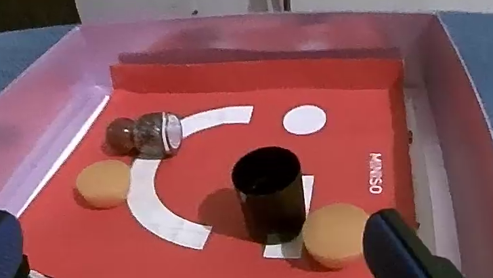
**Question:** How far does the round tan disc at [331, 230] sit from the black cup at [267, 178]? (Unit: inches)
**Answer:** 2 in.

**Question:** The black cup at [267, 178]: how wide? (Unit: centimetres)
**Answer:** 3 cm.

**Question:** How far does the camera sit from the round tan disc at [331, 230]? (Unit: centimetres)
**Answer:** 20 cm.

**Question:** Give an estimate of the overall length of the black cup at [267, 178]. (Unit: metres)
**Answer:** 0.05 m.

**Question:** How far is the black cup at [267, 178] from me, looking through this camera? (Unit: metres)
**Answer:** 0.22 m.

